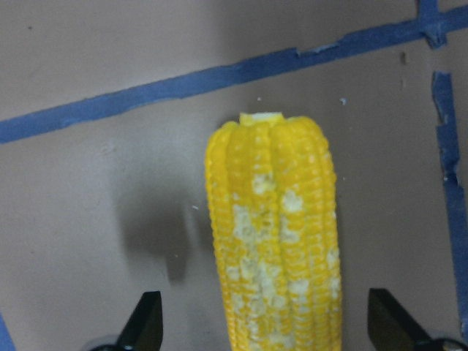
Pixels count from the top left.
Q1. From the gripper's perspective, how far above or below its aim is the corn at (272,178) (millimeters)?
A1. 62 millimetres up

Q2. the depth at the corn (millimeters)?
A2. Around 114 millimetres

